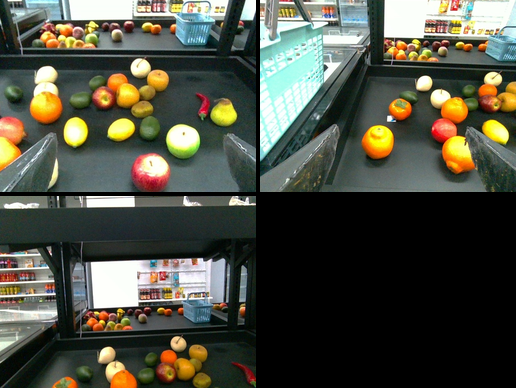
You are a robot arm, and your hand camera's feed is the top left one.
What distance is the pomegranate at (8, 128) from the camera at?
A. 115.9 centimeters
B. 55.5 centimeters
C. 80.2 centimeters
B
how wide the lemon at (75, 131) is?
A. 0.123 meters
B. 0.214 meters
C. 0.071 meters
C
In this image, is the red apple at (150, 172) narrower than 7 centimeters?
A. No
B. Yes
A
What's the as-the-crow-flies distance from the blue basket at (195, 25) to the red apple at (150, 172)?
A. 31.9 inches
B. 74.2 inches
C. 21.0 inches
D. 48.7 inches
D
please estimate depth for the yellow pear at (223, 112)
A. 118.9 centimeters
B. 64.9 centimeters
B
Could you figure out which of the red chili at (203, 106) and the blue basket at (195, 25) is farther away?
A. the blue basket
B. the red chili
A
